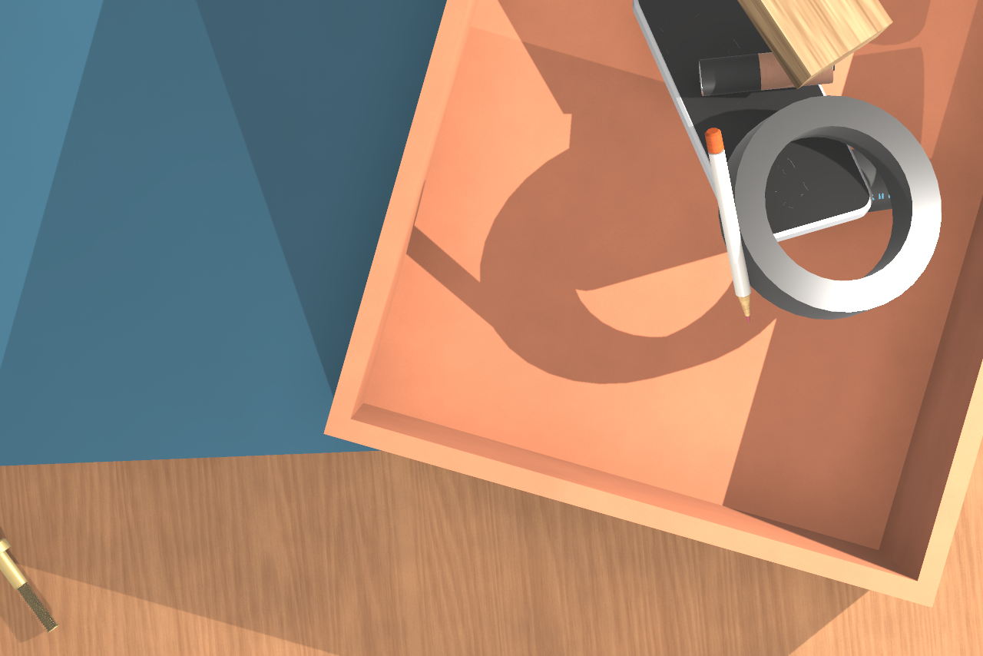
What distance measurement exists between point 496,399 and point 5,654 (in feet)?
0.953

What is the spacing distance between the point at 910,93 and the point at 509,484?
0.307 metres

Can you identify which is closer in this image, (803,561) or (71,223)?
(803,561)

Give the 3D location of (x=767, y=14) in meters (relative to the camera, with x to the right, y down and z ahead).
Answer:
(0.132, -0.149, 1.163)

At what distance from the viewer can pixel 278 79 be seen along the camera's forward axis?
126.7 cm

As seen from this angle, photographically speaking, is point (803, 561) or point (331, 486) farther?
point (331, 486)

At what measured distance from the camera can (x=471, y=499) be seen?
1275mm

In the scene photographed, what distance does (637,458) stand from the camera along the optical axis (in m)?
1.270

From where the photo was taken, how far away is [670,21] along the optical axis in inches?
48.55

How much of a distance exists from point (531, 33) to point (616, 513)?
0.267 m

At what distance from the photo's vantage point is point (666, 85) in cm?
122.4

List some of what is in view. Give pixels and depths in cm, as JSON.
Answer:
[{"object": "bolt", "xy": [24, 587], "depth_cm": 126.7}]

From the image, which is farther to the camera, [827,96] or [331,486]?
[331,486]

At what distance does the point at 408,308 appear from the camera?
126.8 cm

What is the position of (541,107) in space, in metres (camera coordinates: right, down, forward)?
(0.026, -0.115, 1.264)

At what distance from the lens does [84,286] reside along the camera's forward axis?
1.271m

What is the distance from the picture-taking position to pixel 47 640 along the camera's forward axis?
127.8 cm

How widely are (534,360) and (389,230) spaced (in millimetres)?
152
